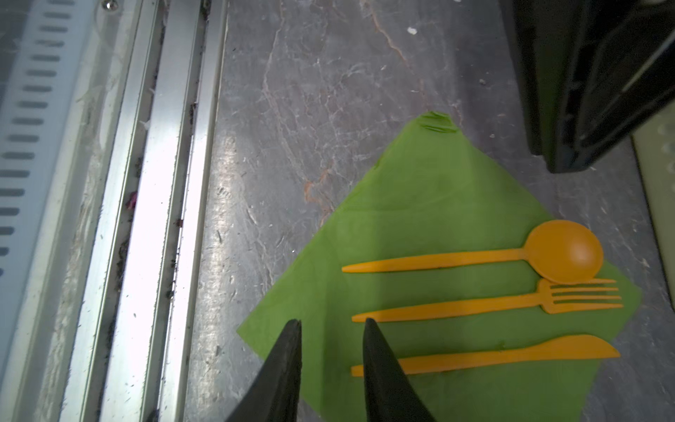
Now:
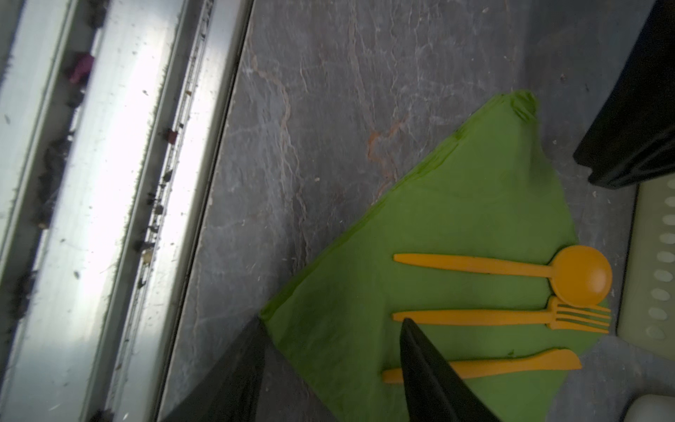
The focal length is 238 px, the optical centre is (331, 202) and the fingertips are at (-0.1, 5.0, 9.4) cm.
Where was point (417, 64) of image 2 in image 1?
[333, 126]
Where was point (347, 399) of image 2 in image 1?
[320, 393]
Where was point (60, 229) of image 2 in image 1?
[126, 290]
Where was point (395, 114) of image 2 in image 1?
[322, 164]
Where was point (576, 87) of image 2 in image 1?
[503, 83]
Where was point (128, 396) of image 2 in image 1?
[168, 396]
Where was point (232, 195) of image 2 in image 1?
[214, 249]
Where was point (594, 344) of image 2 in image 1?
[635, 326]
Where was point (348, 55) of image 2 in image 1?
[278, 140]
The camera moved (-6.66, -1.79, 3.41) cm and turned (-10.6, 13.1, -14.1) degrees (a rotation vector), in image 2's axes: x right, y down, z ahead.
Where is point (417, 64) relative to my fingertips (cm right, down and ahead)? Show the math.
Same point in image 1: (333, 126)
Lens distortion: small
Corrected for the turn = (333, 126) rotated by (10.6, -13.1, 14.1) degrees = (302, 68)
Shift in x = 302 - 417 = -115 px
Pixels from centre = 302 - 331 = -29 px
Depth = (focal length × move right - pixels from centre × move ahead) / shift = (238 × (-6.66) - (-29) × 3.41) / (-115) = (-1585.08 - (-98.89)) / (-115) = -1486.19 / (-115) = 12.9 cm
Right of the camera ≈ 4.7 cm
Down from the camera ≈ -7.0 cm
From the fingertips = (right, down, depth) - fingertips = (4.7, -7.0, 12.9) - (-0.1, 5.0, 9.4) = (4.8, -12.0, 3.5) cm
Is that point where the fingertips would close? no
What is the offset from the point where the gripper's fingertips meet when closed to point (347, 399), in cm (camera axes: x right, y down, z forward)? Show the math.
Same point in image 1: (320, 393)
Lens distortion: small
Corrected for the turn = (320, 393) rotated by (10.6, -13.1, 14.1) degrees = (230, 324)
Shift in x = 230 - 347 = -117 px
Pixels from centre = 230 - 331 = -101 px
Depth = (focal length × move right - pixels from centre × move ahead) / shift = (238 × (-6.66) - (-101) × 3.41) / (-117) = (-1585.08 - (-344.41)) / (-117) = -1240.67 / (-117) = 10.6 cm
Right of the camera ≈ 0.7 cm
Down from the camera ≈ 8.3 cm
From the fingertips = (right, down, depth) - fingertips = (0.7, 8.3, 10.6) - (-0.1, 5.0, 9.4) = (0.8, 3.3, 1.2) cm
Is that point where the fingertips would close? no
